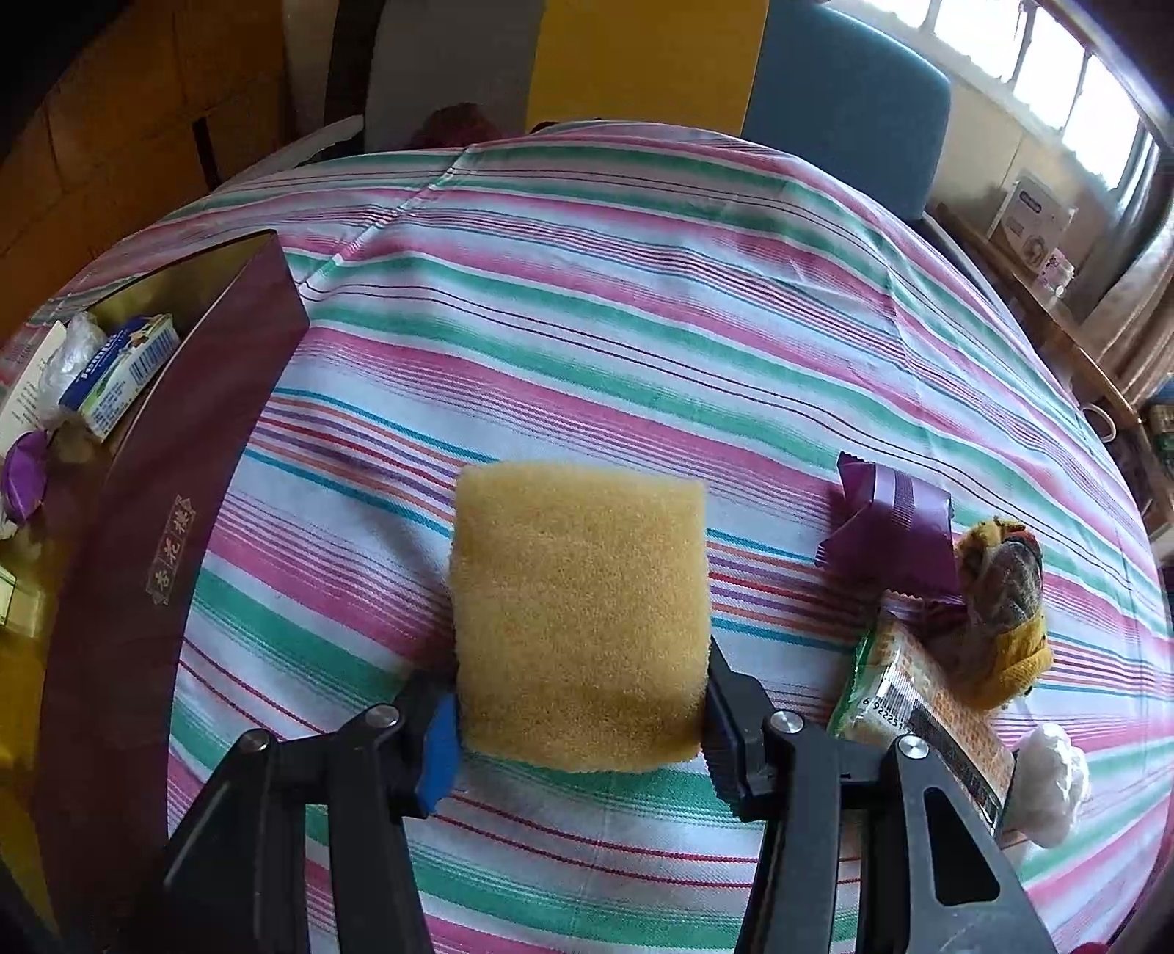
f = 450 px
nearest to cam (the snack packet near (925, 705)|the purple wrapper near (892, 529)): the snack packet
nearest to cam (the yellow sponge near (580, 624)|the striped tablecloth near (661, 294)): the yellow sponge
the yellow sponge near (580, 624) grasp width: 5.5 centimeters
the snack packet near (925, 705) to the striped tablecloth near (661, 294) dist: 21.5 centimeters
